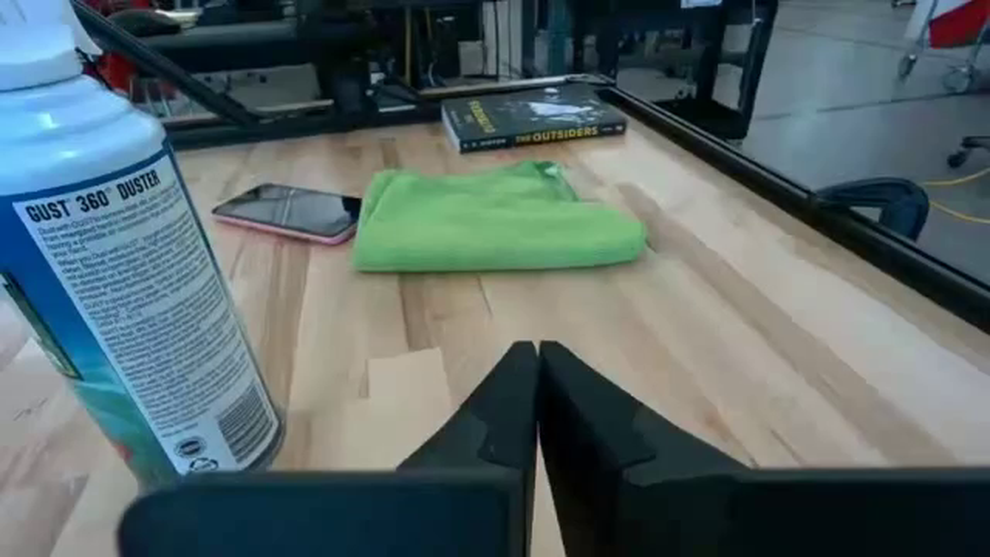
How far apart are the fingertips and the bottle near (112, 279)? approx. 145 millimeters
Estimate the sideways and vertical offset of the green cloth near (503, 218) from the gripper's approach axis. left: 2 millimeters; down: 41 millimeters
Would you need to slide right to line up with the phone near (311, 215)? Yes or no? no
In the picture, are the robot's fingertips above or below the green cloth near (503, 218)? below
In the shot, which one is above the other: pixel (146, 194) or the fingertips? pixel (146, 194)
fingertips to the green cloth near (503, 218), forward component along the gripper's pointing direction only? approx. 304 millimeters
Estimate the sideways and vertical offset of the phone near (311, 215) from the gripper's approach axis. left: 176 millimeters; down: 50 millimeters
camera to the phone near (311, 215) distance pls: approx. 459 millimeters
